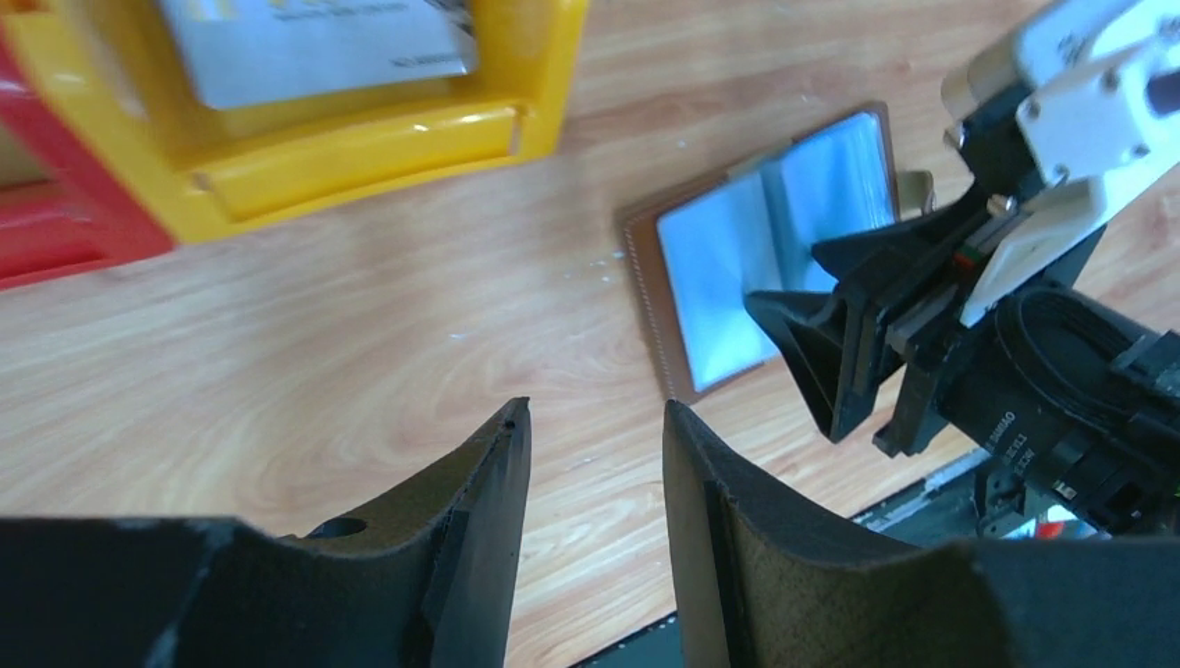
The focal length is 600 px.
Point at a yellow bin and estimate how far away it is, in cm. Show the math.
Location: (227, 170)
Edge pixels: (64, 121), (561, 121)
Size in pixels = 561 − 64 = 497 px
Real size ≈ 12.4 cm
Depth = focal length × real size ÷ size in pixels = 600 × 12.4 ÷ 497 = 15.0 cm
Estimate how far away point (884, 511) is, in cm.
39.5
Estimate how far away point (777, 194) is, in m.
0.276
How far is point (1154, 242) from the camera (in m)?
0.438
